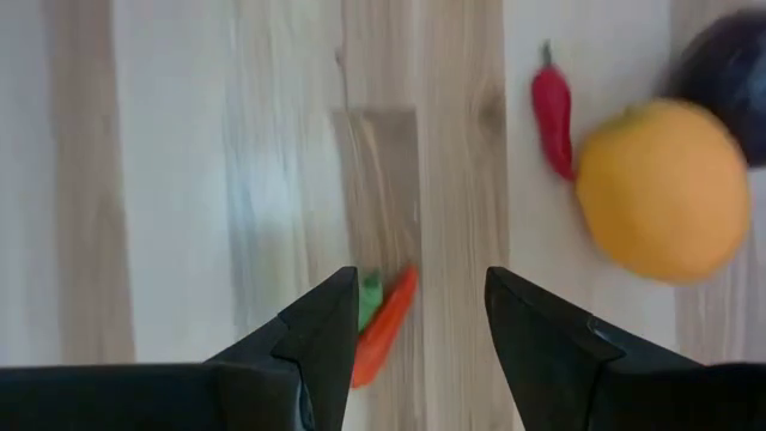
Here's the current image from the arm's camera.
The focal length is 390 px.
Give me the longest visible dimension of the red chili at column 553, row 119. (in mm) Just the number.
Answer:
64
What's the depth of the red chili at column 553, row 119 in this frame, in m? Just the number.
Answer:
0.179
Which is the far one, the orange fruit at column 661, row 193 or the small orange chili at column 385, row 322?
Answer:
small orange chili
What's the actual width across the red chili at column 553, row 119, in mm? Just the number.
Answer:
16
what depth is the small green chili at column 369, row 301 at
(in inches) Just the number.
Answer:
6.7
